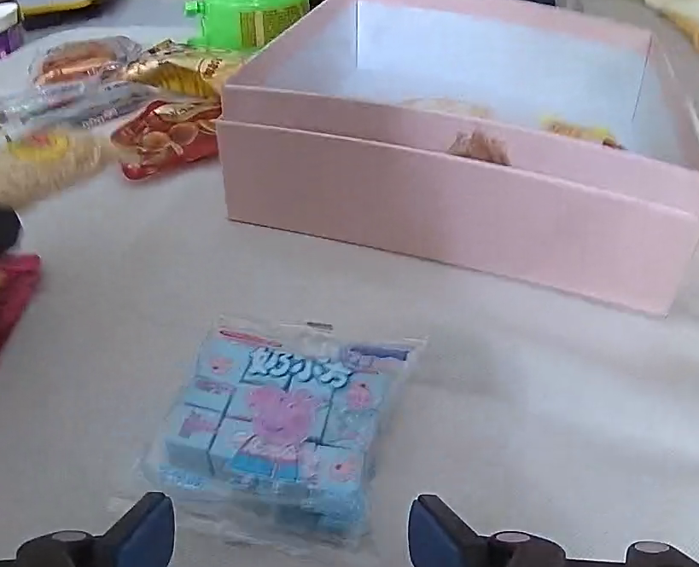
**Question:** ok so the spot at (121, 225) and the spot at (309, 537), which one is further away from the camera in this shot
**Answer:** spot at (121, 225)

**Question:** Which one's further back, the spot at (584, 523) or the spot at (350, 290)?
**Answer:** spot at (350, 290)

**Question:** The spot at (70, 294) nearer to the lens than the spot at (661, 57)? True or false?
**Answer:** True

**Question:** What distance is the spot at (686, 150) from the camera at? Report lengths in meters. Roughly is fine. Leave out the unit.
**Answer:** 0.25

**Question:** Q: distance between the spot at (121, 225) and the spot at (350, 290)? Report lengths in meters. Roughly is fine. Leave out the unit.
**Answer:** 0.11

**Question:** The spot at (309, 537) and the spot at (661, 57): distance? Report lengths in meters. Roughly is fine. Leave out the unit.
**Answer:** 0.32

